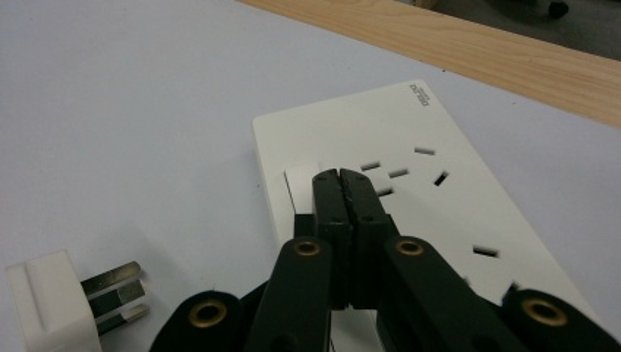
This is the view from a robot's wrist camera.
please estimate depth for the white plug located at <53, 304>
The camera is 0.09 m from the white plug located at <53, 304>.
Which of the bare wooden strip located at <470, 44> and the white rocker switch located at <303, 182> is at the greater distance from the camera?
I think the bare wooden strip.
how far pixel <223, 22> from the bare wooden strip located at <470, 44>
They're about 0.19 m apart.
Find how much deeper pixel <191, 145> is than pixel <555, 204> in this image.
About 0.03 m.
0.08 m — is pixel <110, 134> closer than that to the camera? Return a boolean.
False
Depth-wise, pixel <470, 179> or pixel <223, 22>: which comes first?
Pixel <470, 179> is in front.
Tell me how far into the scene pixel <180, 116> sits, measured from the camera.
The depth is 0.18 m.
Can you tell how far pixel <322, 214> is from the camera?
Roughly 0.08 m from the viewpoint.
